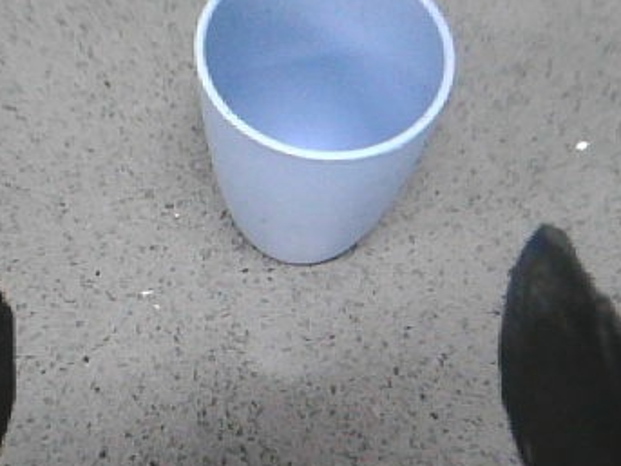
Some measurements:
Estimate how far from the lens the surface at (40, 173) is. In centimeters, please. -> 35.3 centimeters.
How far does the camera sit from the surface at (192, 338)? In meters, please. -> 0.329 meters.
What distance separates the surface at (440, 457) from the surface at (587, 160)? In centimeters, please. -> 14.0 centimeters.
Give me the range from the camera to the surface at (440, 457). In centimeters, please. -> 31.9 centimeters.
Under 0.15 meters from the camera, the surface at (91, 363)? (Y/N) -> N.
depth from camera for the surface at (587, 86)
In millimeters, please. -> 392 millimeters.
